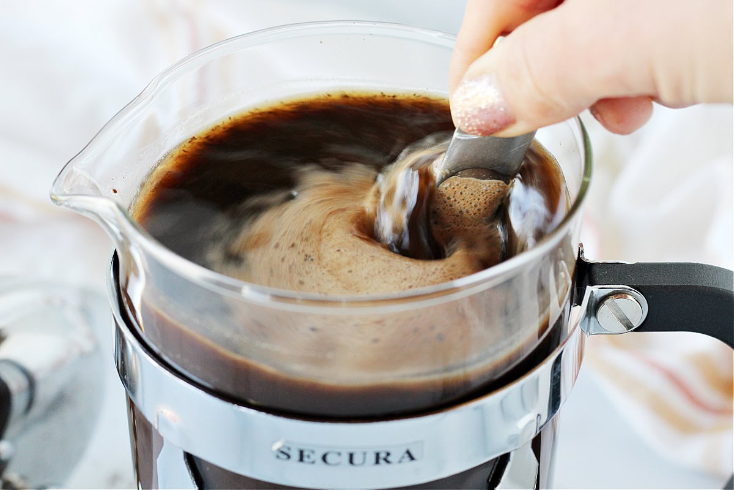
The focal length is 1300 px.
Quick check: width of the metal screw on handle at (613, 309), in meters? A rough figure will do. -> Something like 0.01 metres.
Estimate how far from the lens the metal screw on handle at (613, 309) is. Measure in meters. A rough figure will do. -> Looks like 0.29 metres.
Let me know the depth of the metal spoon at (483, 155). Measure in meters. A rough figure will do. -> 0.28 metres.
